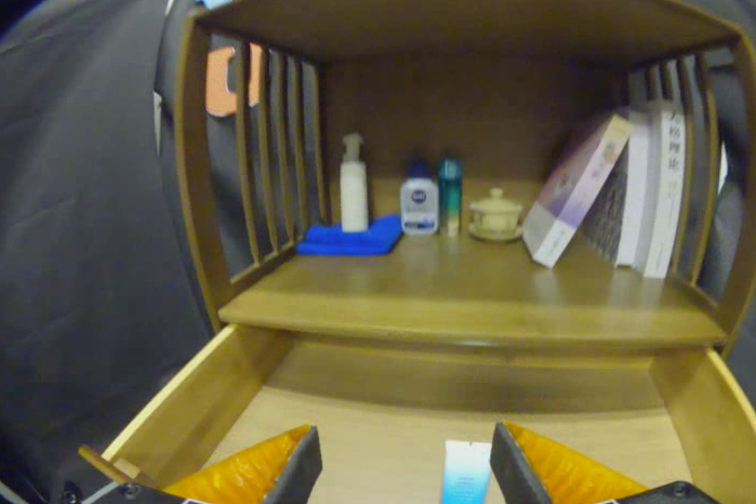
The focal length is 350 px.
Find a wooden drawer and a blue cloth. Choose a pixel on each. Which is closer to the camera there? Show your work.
Wooden drawer: pixel (651, 413), depth ≈ 29.6 cm
Blue cloth: pixel (330, 240), depth ≈ 48.6 cm
Comparison: 29.6 < 48.6
Closer to the camera: wooden drawer
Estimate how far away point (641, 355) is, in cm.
35.9
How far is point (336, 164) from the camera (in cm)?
56.1
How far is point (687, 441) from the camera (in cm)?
23.6
